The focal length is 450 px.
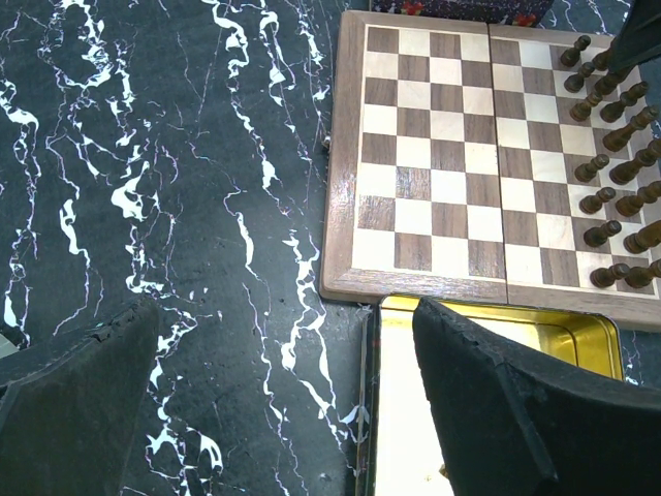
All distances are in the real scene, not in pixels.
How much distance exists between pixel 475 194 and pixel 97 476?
0.348m

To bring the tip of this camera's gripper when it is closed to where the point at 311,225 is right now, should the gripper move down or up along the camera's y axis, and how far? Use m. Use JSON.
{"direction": "up", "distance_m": 0.038}

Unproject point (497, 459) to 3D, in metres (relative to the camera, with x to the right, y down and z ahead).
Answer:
(0.034, 0.043, 0.093)

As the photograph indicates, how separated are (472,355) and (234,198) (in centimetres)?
31.3

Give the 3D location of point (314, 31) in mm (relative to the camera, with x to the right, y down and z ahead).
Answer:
(-17, -223, 462)

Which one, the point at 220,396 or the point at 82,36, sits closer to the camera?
the point at 220,396

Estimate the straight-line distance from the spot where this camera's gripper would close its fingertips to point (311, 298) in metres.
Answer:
0.216

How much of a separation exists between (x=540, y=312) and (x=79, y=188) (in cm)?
38.9

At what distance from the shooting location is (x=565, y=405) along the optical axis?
0.234ft

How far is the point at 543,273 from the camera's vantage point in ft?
1.196

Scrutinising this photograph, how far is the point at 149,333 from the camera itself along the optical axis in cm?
13.4

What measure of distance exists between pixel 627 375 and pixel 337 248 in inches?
9.87

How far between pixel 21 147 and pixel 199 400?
28.2 cm

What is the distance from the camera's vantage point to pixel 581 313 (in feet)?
1.095

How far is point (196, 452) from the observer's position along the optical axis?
0.314m

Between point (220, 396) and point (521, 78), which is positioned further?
point (521, 78)

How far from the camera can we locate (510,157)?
400mm

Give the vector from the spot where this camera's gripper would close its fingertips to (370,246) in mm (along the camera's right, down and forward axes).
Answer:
(46, -20, 209)

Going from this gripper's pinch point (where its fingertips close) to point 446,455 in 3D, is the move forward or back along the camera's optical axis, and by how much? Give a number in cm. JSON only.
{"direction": "back", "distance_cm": 2.7}

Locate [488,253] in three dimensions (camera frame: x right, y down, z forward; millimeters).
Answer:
(124, 5, 366)

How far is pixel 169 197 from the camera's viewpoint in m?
0.381

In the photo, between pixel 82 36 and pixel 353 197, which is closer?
pixel 353 197

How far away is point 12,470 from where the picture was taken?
0.218ft

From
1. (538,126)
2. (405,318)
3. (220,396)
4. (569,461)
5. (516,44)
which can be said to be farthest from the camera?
(516,44)

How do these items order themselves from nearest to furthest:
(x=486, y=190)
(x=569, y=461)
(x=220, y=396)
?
1. (x=569, y=461)
2. (x=220, y=396)
3. (x=486, y=190)

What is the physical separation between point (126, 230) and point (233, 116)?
146mm

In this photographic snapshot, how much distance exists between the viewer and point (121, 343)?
11.1 centimetres
